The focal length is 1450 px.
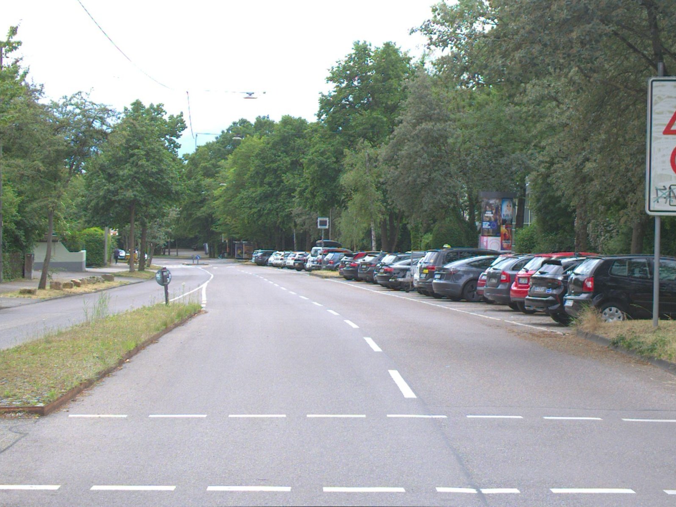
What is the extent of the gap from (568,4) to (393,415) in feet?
34.6

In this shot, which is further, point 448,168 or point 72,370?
point 448,168

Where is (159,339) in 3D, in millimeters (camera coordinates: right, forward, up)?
(-2643, 21399, -1273)

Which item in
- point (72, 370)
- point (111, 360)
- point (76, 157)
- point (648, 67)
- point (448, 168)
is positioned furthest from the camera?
point (448, 168)

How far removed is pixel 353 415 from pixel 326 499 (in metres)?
4.52

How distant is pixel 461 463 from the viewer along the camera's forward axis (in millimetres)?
10237

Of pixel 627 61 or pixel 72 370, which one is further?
pixel 627 61

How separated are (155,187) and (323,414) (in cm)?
6713

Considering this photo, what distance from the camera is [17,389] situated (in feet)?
45.2

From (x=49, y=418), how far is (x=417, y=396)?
12.6 feet

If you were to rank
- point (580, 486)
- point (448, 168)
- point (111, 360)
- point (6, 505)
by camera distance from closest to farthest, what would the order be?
point (6, 505) → point (580, 486) → point (111, 360) → point (448, 168)

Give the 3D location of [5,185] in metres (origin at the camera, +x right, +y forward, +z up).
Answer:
(-12.75, 55.44, 2.60)

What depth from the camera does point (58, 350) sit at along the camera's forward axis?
18.7m

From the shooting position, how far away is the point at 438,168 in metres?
65.9

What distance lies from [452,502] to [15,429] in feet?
15.5

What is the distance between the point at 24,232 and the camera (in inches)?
2390

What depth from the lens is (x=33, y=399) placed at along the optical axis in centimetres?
1313

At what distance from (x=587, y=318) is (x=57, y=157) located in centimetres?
2671

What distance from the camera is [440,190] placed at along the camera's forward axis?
6636 centimetres

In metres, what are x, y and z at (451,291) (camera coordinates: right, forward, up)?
(3.47, 44.28, -1.15)

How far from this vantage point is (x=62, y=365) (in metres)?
16.4

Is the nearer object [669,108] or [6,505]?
[6,505]

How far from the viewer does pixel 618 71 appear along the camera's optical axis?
23.1m
